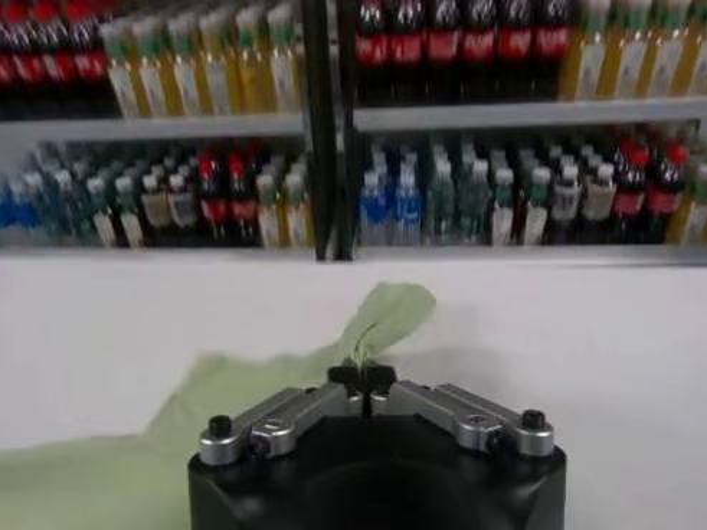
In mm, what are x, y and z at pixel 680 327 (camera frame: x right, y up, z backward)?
(210, -40, -306)

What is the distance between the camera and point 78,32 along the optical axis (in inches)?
39.59

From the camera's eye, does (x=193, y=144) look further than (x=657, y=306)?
Yes

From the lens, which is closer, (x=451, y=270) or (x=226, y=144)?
(x=451, y=270)

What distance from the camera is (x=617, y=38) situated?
36.19 inches

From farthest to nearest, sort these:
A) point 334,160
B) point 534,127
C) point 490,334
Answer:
point 534,127, point 334,160, point 490,334

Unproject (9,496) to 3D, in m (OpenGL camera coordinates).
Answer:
(-0.185, -0.124, -0.251)

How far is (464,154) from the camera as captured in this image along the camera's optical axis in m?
1.132

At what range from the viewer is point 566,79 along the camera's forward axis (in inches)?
38.63

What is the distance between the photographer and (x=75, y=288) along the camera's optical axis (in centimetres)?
36.8

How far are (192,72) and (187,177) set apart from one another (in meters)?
0.258

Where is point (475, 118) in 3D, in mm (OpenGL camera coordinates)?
(252, 301, -989)

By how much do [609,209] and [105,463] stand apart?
1.109 metres

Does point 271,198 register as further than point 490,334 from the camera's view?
Yes

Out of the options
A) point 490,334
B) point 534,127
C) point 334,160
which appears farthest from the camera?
point 534,127

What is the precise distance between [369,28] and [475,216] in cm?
47.2

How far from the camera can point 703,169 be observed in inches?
39.91

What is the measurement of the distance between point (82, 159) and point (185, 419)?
124.4 centimetres

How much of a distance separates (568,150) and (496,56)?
1.094 feet

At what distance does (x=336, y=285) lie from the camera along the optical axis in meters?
0.355

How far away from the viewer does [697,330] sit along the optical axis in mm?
303

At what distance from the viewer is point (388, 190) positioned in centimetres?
112.8

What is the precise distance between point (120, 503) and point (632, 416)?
27.5cm
